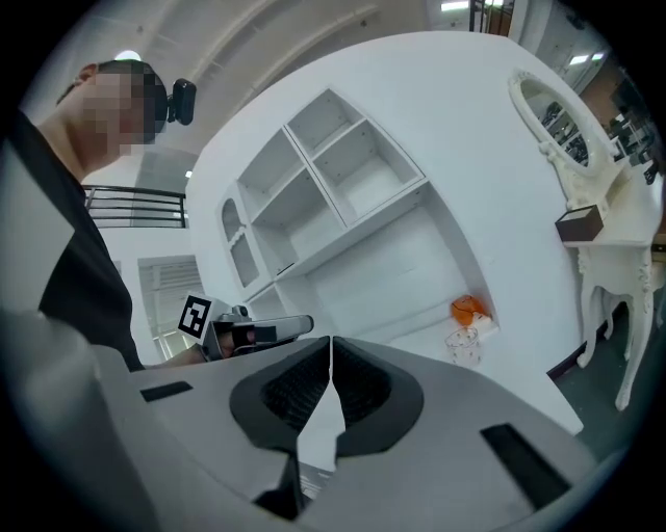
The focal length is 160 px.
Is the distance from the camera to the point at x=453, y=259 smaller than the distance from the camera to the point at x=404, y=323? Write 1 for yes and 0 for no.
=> 1
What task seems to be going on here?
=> Handling items at a white cabinet with hand-held grippers
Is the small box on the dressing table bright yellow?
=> No, the box on the dressing table is dark brown.
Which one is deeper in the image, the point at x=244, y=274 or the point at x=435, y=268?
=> The point at x=244, y=274.
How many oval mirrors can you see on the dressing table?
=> There is one oval mirror on the dressing table.
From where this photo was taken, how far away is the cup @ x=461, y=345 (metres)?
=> 0.381 m.
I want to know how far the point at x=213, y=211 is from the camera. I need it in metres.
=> 1.349 m.
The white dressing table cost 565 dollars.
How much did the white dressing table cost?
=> The white dressing table cost 565 dollars.
